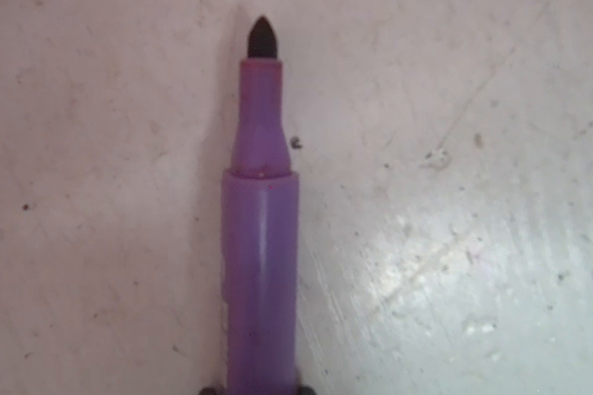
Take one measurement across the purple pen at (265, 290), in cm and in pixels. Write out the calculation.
True size ≈ 1.4 cm
Edges: (222, 290), (295, 290)
Apparent size = 295 - 222 = 73 px
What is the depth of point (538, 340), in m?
0.094
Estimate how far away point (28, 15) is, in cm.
8.4
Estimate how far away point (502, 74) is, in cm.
8.6
